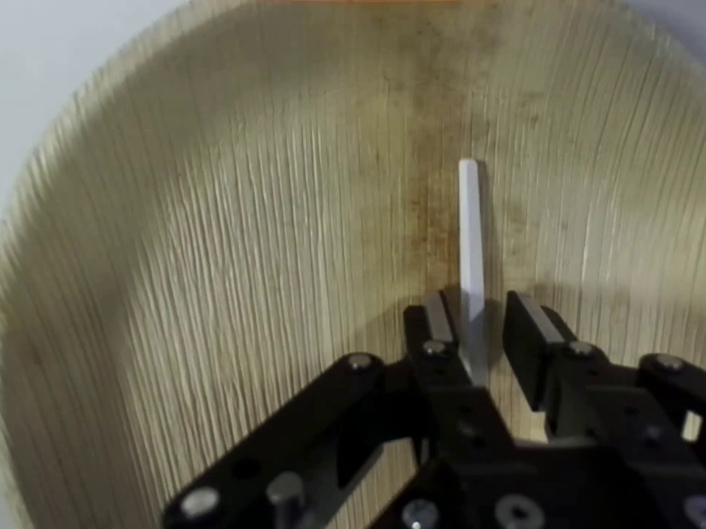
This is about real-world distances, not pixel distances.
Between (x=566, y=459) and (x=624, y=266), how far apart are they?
0.11 metres

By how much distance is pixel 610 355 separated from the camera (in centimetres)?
17.4

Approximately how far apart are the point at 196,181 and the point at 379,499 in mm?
126

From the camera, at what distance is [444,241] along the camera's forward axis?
16.9cm

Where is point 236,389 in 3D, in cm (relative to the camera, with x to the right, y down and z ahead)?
(-3.9, 4.2, 17.3)

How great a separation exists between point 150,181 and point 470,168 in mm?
101

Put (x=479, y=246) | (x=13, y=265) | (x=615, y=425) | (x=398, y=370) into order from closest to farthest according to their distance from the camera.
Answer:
1. (x=615, y=425)
2. (x=398, y=370)
3. (x=13, y=265)
4. (x=479, y=246)

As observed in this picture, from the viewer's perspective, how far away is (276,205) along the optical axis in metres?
0.17

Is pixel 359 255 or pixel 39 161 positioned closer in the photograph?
pixel 39 161

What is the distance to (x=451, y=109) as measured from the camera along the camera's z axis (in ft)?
0.53

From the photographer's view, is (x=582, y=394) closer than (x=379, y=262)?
Yes

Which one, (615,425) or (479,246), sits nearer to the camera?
(615,425)

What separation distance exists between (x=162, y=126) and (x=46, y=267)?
53mm

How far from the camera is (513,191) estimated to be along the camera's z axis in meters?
0.17

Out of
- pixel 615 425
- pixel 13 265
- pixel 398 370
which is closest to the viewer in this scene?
pixel 615 425

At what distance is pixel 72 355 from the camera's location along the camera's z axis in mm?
161

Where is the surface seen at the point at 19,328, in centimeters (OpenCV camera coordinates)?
(-9.6, 1.9, 15.1)

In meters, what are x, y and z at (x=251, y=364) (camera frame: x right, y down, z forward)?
(-0.034, 0.034, 0.172)

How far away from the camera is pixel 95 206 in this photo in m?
0.15

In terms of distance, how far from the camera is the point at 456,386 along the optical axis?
0.10 meters

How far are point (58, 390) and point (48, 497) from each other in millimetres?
32

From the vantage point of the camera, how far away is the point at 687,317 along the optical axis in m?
0.17

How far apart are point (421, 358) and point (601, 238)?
92 mm
